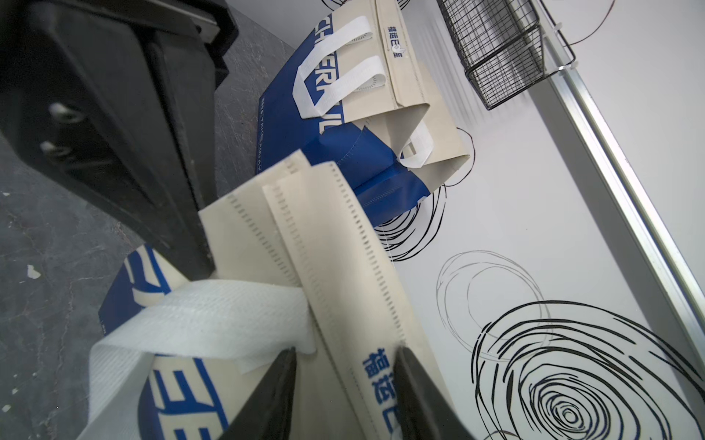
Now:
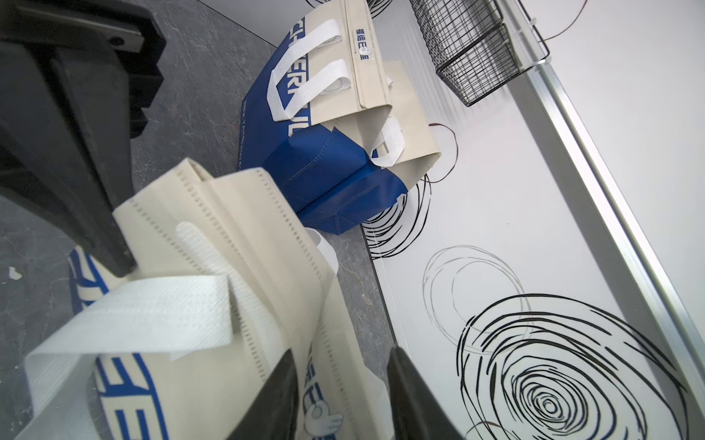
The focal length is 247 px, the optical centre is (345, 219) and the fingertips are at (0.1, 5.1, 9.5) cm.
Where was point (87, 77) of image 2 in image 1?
[181, 64]
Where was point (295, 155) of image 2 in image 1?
[323, 154]
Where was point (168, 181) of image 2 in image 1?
[275, 174]
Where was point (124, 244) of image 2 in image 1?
[207, 246]
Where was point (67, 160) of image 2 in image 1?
[163, 153]
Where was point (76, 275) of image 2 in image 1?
[134, 279]
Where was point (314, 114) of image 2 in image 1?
[347, 111]
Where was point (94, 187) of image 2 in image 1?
[184, 184]
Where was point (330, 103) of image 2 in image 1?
[363, 101]
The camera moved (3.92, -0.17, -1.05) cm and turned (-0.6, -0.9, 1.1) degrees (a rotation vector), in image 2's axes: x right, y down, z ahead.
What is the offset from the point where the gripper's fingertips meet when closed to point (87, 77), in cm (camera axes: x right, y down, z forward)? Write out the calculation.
Same point in image 1: (181, 64)
Lens distortion: small
With the camera's turn undone = (181, 64) rotated by (0.6, 0.9, -1.1) degrees = (183, 65)
Disparity in x = 183 - 87 = 96 px
Pixels from centre = 183 - 345 = -162 px
Depth = (focal length * move right - pixels from centre * move ahead) / disparity = (247 * 3.92 - (-162) * (-1.05)) / 96 = (968.24 - 170.1) / 96 = 798.14 / 96 = 8.3 cm
Right of the camera ≈ -8.7 cm
Down from the camera ≈ -4.5 cm
Offset = (right, down, depth) - fingertips = (-8.7, -4.5, 8.3) - (0.1, 5.1, 9.5) = (-8.8, -9.6, -1.2) cm
Is that point where the fingertips would close? no
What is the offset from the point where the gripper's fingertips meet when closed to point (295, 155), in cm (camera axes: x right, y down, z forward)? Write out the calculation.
Same point in image 1: (323, 154)
Lens distortion: small
With the camera's turn undone = (323, 154) rotated by (0.6, 0.9, -1.1) degrees = (326, 152)
Disparity in x = 326 - 295 = 31 px
Pixels from centre = 326 - 345 = -19 px
Depth = (focal length * move right - pixels from centre * move ahead) / disparity = (247 * 3.92 - (-19) * (-1.05)) / 31 = (968.24 - 19.95) / 31 = 948.29 / 31 = 30.6 cm
Right of the camera ≈ -6.3 cm
Down from the camera ≈ -7.3 cm
Offset = (right, down, depth) - fingertips = (-6.3, -7.3, 30.6) - (0.1, 5.1, 9.5) = (-6.4, -12.4, 21.1) cm
Is that point where the fingertips would close? no
